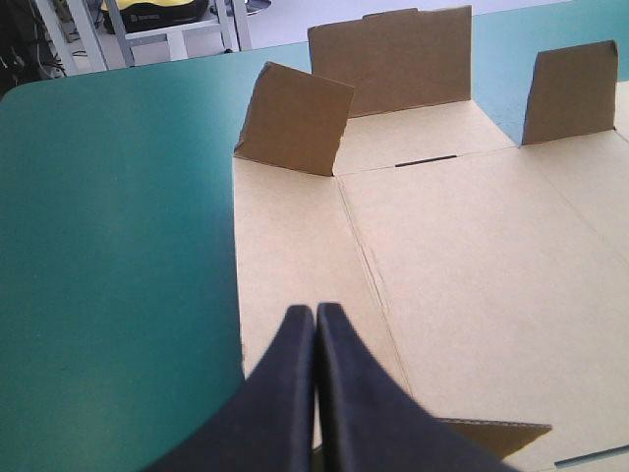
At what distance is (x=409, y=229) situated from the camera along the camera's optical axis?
38.6 cm

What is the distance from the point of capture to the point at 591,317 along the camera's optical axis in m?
0.32

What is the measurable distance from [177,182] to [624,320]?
38.7 cm

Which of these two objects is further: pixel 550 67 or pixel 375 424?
pixel 550 67

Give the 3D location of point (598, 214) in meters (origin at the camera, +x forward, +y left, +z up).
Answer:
(0.394, -0.230, -0.002)

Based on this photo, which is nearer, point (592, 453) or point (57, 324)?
point (592, 453)

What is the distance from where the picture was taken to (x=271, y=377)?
8.4 cm

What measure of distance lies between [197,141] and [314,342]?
1.560 feet

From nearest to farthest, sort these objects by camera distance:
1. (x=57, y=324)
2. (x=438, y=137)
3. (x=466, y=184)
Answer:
(x=57, y=324) → (x=466, y=184) → (x=438, y=137)

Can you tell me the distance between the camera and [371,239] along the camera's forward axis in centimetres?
37.6

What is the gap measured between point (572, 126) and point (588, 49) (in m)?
0.08

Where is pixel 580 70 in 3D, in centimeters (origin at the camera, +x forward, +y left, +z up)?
(45.0, -24.7, 13.0)

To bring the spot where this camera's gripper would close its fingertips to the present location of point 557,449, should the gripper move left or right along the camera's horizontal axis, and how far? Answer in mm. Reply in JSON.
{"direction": "right", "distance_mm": 129}

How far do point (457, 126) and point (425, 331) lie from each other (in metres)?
0.28

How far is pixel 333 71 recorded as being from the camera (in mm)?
516

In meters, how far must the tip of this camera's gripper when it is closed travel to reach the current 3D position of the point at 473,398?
0.20

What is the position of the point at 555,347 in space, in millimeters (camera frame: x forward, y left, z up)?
(300, -150, -83)

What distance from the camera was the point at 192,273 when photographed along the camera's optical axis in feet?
1.25

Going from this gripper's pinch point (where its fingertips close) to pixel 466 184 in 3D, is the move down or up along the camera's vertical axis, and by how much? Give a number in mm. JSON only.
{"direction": "up", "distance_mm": 56}

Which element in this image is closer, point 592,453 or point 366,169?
point 592,453

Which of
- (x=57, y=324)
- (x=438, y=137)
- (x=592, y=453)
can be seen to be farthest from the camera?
(x=438, y=137)

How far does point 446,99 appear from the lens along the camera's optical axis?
0.56m

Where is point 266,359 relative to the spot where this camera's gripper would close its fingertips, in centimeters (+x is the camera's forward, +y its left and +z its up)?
(-3.0, 1.0, 0.4)

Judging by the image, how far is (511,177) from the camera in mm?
438

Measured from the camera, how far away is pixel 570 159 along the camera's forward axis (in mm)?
460

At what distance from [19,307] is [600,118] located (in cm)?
54.4

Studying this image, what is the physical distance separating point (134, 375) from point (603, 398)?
281 millimetres
